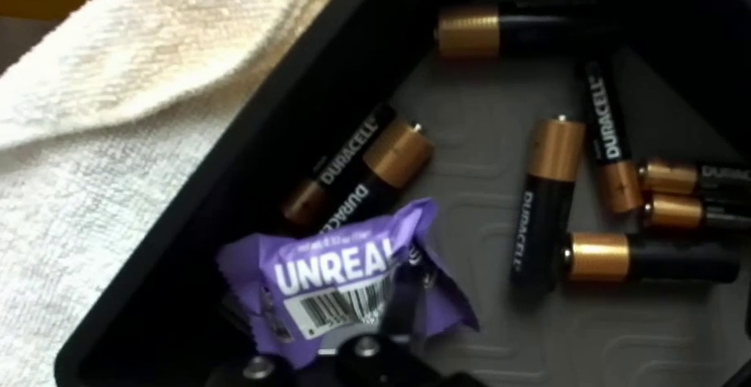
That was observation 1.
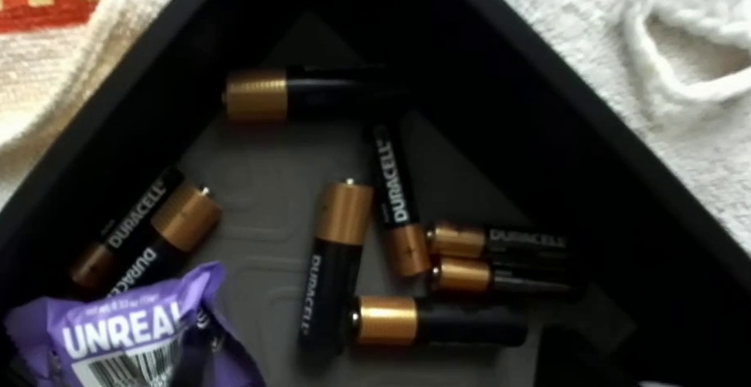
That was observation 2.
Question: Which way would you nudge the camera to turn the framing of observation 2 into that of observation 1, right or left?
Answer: Left.

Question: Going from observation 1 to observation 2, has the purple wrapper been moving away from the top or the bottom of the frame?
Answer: The top.

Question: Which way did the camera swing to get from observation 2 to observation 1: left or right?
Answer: Left.

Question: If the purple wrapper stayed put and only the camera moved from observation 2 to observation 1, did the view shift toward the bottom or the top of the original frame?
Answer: The bottom.

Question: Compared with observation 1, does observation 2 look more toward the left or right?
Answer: Right.

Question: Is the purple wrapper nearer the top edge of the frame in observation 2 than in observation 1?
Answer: No.

